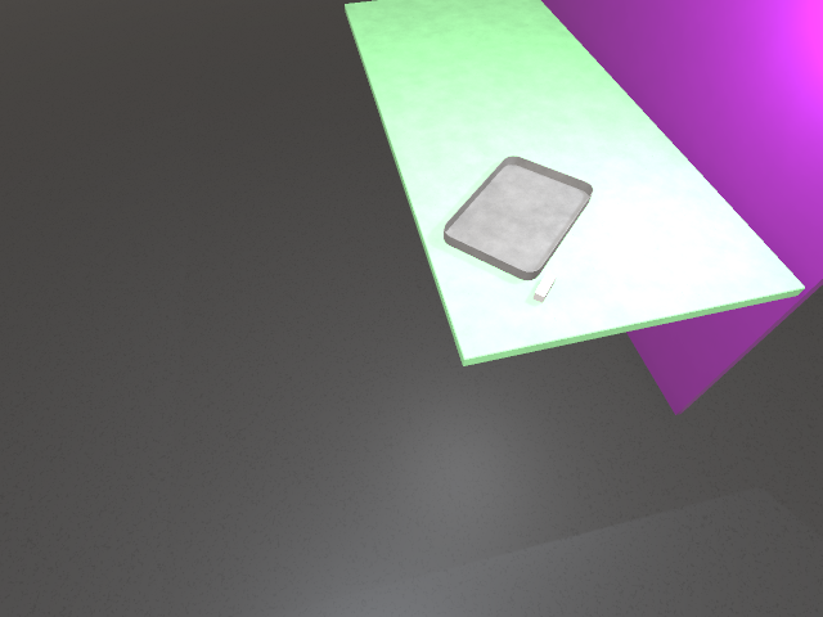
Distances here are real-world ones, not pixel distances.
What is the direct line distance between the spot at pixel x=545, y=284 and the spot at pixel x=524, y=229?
about 18.8 cm
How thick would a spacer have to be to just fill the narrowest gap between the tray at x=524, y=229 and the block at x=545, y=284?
about 1.4 cm
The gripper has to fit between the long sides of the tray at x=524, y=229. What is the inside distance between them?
about 24.1 cm
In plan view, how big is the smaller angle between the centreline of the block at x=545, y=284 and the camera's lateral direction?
about 58 degrees
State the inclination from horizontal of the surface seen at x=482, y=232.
about 0 degrees
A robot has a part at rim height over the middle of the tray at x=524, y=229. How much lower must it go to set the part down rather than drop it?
about 2.8 cm
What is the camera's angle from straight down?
about 36 degrees
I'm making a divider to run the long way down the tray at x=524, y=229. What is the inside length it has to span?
about 34.8 cm
